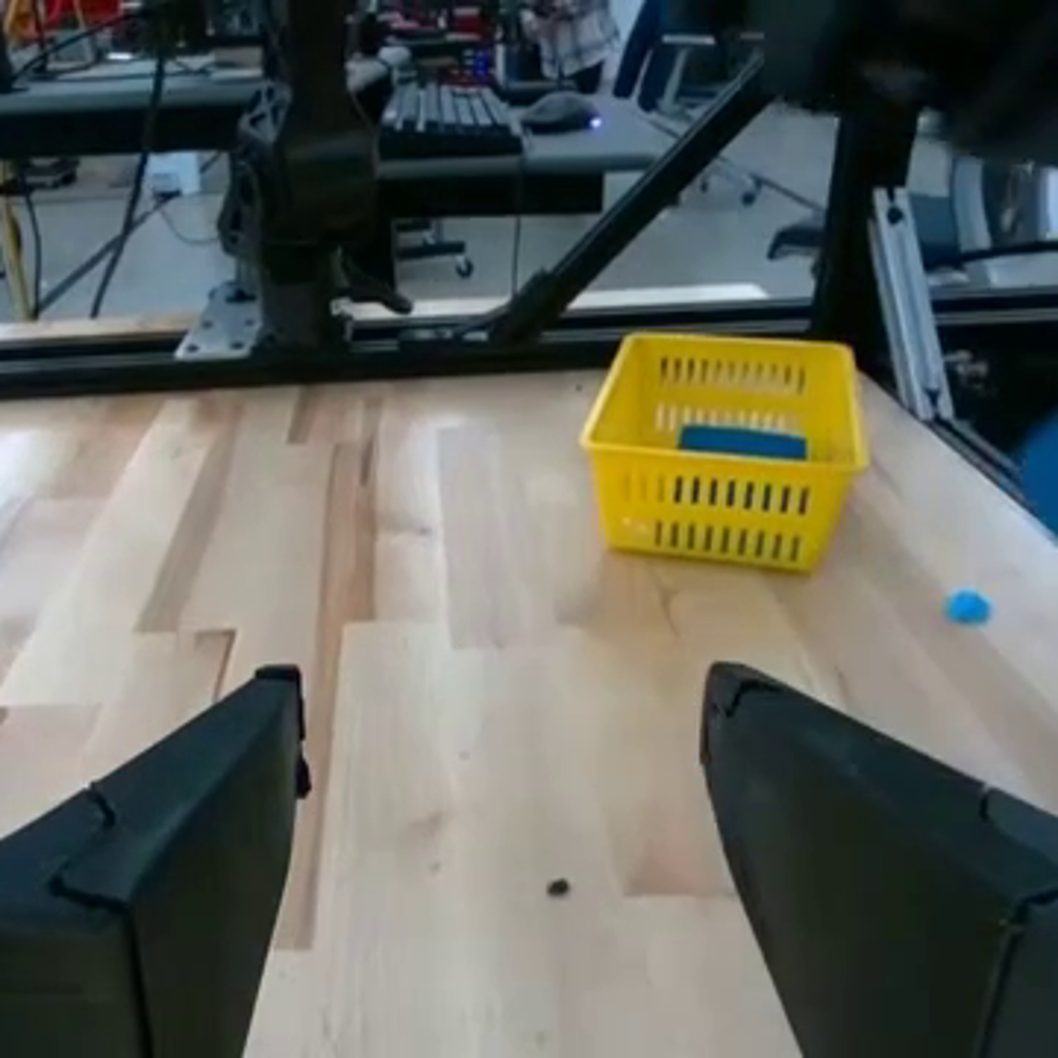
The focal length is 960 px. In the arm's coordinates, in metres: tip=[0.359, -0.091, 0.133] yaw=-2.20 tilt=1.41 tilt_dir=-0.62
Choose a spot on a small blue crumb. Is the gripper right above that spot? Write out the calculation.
Small blue crumb: pixel (971, 606)
Spot straight below the gripper: below the image
Offset right in the image ≈ 0.202 m
Offset up in the image ≈ 0.230 m
Image right, in the arm's axes = (cos(yaw), sin(yaw)) = (cos(-2.20), sin(-2.20)) = (-0.589, -0.808)
Image up, in the arm's axes = (-sin(yaw), cos(yaw)) = (0.808, -0.589)
Move = offset right × image right + offset up × image up = 0.202 × (-0.589, -0.808) + 0.230 × (0.808, -0.589) = (0.067, -0.299) m
Goal = tip + move = (0.359, -0.091) + (0.067, -0.299) = (0.426, -0.390) m
Distance to move = √(0.067² + (-0.299)²) = 0.306 m
Lined up (within 0.02 m)? 0.306 ≥ 0.02, so no
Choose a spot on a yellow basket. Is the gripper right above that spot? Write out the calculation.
Yellow basket: pixel (736, 509)
Spot straight below the gripper: below the image
Offset right in the image ≈ 0.118 m
Offset up in the image ≈ 0.273 m
Image right, in the arm's axes = (cos(yaw), sin(yaw)) = (cos(-2.20), sin(-2.20)) = (-0.589, -0.808)
Image up, in the arm's axes = (-sin(yaw), cos(yaw)) = (0.808, -0.589)
Move = offset right × image right + offset up × image up = 0.118 × (-0.589, -0.808) + 0.273 × (0.808, -0.589) = (0.151, -0.256) m
Goal = tip + move = (0.359, -0.091) + (0.151, -0.256) = (0.510, -0.347) m
Distance to move = √(0.151² + (-0.256)²) = 0.297 m
Lined up (within 0.02 m)? 0.297 ≥ 0.02, so no
